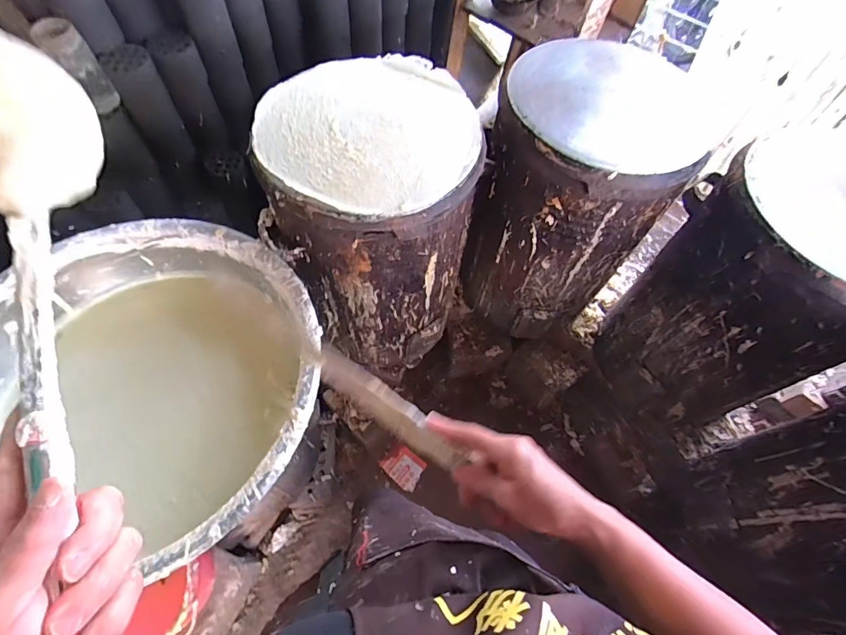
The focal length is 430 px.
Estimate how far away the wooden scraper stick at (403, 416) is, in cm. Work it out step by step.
Edges: (319, 356), (461, 465)
True size: about 17.0 cm
Apparent size = sqrt((461 - 319)^2 + (465 - 356)^2) = 179 px
Depth = focal length * true size / apparent size = 430 * 17.0 / 179 = 40.8 cm
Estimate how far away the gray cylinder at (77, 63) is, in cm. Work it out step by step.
Edges: (40, 19), (119, 106)
True size: about 25.0 cm
Apparent size = sqrt((119 - 40)^2 + (106 - 19)^2) = 118 px
Depth = focal length * true size / apparent size = 430 * 25.0 / 118 = 91.1 cm
